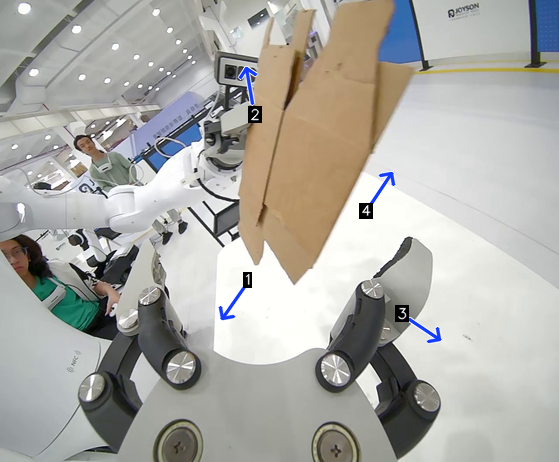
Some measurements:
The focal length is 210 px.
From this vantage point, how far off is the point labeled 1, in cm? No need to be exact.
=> Roughly 56 centimeters.
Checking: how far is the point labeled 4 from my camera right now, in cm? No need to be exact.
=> About 166 centimeters from the camera.
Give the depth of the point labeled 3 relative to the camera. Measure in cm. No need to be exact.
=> 29 centimeters.
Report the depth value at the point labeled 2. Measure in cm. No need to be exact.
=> About 27 centimeters.
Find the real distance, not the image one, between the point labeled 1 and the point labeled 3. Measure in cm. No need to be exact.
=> Somewhere around 47 centimeters.
